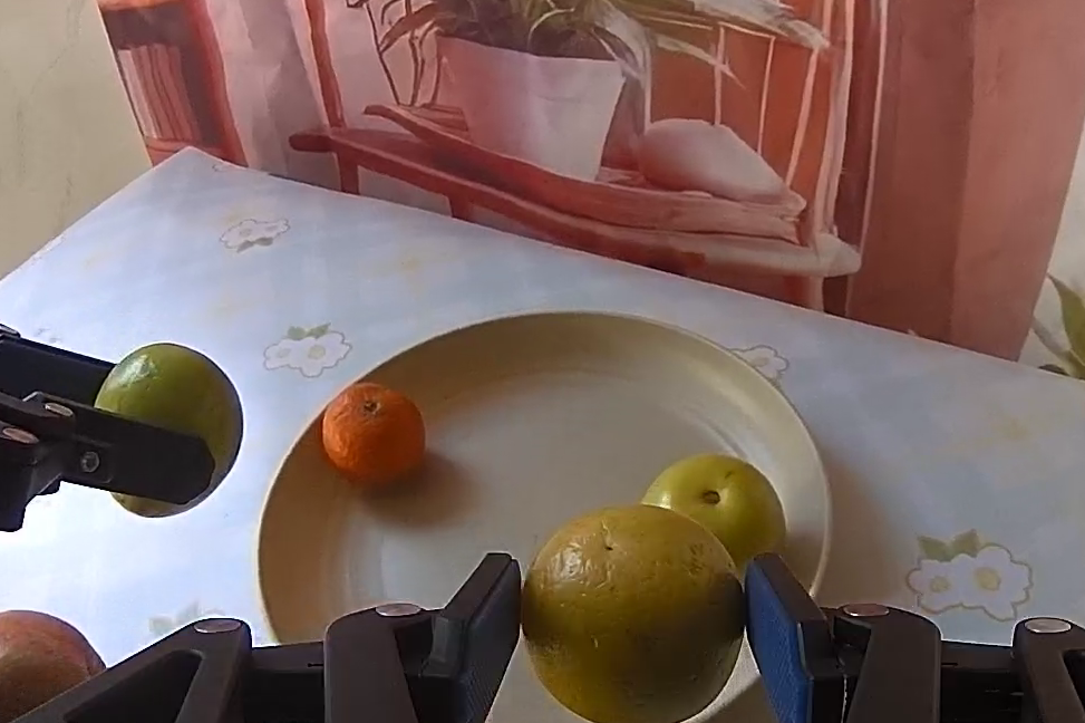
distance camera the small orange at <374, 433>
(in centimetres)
Roughly 29.2 centimetres from the viewpoint.
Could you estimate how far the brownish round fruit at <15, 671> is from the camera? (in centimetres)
It's roughly 19.1 centimetres from the lens.
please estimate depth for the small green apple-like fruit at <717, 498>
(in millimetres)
Somewhere near 248 millimetres.
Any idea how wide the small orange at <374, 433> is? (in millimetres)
40 millimetres or so.
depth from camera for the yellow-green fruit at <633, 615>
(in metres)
Looks like 0.125 metres.
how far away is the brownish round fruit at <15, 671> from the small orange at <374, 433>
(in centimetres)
roughly 15.4 centimetres
